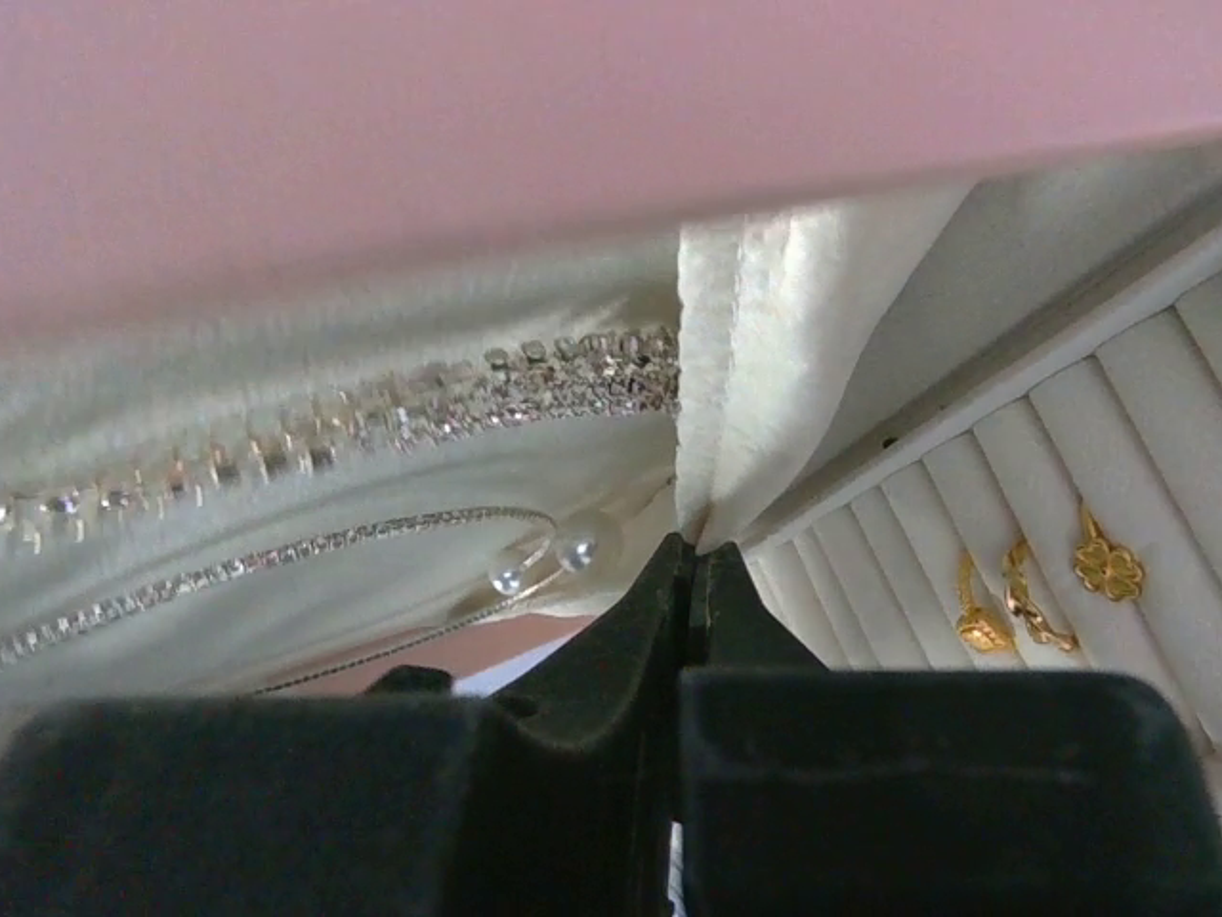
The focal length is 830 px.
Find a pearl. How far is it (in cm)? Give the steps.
Pixel: (589, 533)
Edge pixels: (552, 548), (619, 533)
Span in pixels = √((619 - 552)² + (548 - 533)²) = 69 px
Physical span ≈ 1.4 cm
Depth = focal length · physical span / span in pixels = 830 · 1.4 / 69 = 16.8 cm
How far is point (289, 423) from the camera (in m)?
0.11
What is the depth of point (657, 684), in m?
0.08
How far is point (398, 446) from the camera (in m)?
0.12
